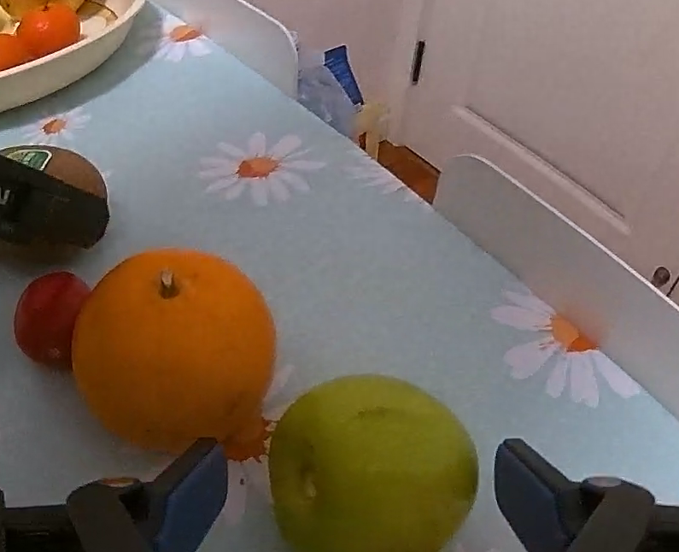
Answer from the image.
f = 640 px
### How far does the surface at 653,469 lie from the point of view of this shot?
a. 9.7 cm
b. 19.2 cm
b

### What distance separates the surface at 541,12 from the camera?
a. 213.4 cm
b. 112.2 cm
b

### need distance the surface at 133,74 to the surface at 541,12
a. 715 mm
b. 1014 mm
b

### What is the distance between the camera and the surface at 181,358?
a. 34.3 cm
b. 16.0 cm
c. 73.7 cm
b

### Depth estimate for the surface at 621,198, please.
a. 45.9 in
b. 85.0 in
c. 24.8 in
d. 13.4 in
a

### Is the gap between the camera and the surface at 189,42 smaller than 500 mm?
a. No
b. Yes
b

